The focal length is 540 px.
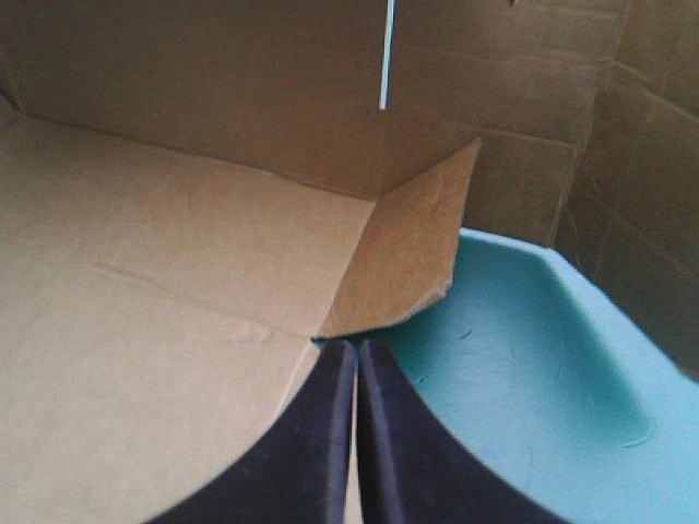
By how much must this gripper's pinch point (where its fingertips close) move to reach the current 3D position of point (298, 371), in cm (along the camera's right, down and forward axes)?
(-2.6, 3.4, 14.4)

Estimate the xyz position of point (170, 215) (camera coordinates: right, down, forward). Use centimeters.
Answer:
(-10.9, -1.3, 33.4)

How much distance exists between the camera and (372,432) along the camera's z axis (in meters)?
0.083

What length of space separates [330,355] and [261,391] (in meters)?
0.164

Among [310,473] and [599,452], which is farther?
[599,452]

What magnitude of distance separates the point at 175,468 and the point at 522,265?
20.2cm

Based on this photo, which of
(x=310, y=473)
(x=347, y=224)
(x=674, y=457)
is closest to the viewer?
(x=310, y=473)

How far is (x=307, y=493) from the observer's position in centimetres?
6.5

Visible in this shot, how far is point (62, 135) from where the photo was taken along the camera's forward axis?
384 millimetres

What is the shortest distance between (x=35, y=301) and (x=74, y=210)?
6.6 centimetres

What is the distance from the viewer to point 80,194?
349mm

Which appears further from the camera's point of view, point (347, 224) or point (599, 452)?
point (347, 224)

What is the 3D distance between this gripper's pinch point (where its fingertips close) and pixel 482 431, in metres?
0.147

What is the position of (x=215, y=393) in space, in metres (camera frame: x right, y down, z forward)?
(-0.064, 0.075, 0.260)

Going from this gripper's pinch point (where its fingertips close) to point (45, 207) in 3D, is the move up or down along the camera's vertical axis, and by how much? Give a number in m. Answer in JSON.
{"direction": "up", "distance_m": 0.050}

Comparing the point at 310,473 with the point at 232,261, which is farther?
the point at 232,261

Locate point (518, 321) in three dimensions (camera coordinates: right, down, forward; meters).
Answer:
(0.087, 0.044, 0.277)

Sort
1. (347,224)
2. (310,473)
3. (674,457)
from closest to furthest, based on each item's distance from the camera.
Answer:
1. (310,473)
2. (674,457)
3. (347,224)

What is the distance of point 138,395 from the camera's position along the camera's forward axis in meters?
0.264

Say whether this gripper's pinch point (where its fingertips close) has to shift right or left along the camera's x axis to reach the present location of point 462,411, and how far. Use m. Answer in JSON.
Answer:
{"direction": "right", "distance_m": 0.051}

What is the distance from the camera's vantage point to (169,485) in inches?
9.42

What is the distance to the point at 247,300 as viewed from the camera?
292mm

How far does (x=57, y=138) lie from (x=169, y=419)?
23.4 cm

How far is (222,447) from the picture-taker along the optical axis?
0.248m

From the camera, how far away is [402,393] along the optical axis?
0.308ft

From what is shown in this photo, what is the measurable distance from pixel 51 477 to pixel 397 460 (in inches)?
9.21

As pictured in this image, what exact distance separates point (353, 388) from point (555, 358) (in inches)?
7.68
